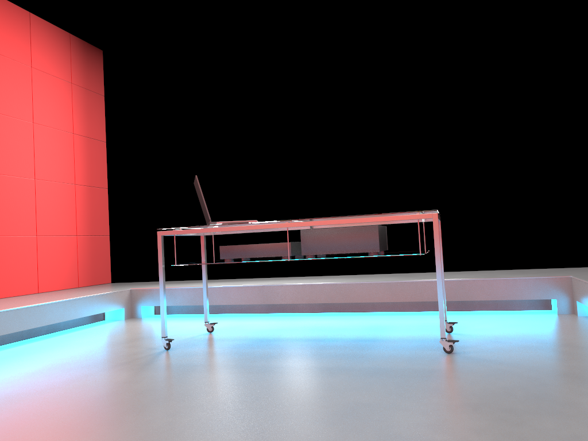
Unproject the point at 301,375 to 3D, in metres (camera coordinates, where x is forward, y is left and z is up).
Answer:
(2.17, -0.03, -0.66)

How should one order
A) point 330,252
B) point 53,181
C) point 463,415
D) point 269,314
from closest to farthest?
1. point 463,415
2. point 330,252
3. point 269,314
4. point 53,181

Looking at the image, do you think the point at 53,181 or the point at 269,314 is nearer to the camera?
the point at 269,314

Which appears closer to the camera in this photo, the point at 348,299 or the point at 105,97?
the point at 348,299

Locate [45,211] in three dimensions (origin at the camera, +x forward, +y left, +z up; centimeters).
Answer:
(457, 223, 8)

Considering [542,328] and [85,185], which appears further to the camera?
[85,185]

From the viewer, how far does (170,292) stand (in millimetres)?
4258

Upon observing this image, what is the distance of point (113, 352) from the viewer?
291 cm

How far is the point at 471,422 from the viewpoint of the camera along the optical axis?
5.02 ft

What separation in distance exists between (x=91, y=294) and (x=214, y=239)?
1.36 metres

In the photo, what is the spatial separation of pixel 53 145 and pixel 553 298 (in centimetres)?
434

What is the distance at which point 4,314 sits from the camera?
3.14 m

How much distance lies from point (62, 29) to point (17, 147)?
1.39 metres

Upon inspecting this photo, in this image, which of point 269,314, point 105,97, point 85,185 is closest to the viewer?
point 269,314

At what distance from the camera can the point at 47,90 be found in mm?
4689

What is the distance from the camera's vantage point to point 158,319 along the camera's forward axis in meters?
4.19

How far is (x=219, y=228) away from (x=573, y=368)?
1796 mm

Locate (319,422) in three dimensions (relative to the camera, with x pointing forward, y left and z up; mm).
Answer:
(1598, -80, -633)

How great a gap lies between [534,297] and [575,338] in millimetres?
844

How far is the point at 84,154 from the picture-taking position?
5.11 meters

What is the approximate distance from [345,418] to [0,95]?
4.00 meters

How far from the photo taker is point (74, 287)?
4858 millimetres

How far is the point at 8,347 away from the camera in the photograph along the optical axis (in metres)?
3.24
